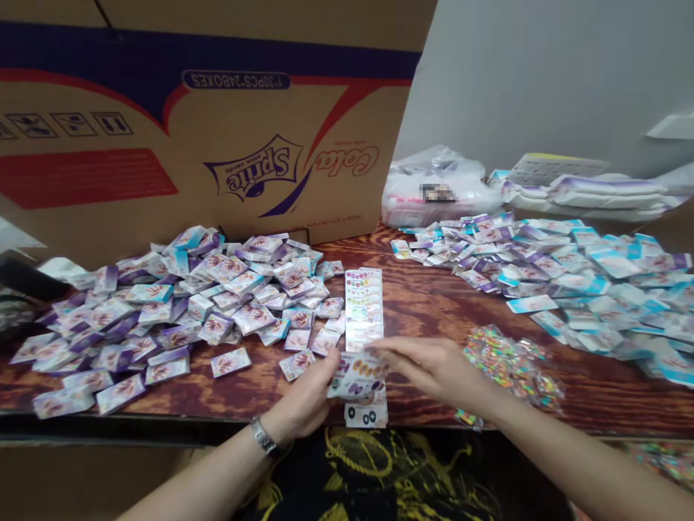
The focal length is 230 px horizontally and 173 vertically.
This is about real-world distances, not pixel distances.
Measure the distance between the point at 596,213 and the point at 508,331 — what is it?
520 millimetres

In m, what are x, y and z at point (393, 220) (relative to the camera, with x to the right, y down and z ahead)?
(0.145, -0.169, 0.730)

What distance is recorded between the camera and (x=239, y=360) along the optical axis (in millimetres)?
383

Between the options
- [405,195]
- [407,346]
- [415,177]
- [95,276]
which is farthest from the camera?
[415,177]

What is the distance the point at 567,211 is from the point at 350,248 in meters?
0.60

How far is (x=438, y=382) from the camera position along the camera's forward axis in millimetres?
221

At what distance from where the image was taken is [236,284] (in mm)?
385

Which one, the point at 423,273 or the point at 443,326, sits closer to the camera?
the point at 443,326

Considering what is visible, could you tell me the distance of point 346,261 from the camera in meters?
0.62

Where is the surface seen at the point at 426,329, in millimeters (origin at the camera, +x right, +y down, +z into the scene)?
(163, 189, 478)

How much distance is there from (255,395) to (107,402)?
0.22 meters

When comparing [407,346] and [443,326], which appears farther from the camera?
[443,326]

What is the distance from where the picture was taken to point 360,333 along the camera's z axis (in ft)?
1.40

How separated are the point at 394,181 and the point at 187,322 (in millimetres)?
731

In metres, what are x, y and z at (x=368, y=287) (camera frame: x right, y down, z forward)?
(0.046, 0.083, 0.520)

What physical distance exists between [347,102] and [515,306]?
0.65 m

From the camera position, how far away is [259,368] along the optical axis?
390mm

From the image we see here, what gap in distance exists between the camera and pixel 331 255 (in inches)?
25.00

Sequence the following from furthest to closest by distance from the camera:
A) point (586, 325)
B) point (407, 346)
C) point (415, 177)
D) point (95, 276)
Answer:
1. point (415, 177)
2. point (586, 325)
3. point (95, 276)
4. point (407, 346)

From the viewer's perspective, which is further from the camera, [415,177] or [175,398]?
[415,177]

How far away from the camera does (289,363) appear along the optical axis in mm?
374

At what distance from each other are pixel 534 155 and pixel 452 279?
1.647ft

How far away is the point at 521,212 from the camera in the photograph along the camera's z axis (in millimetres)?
681
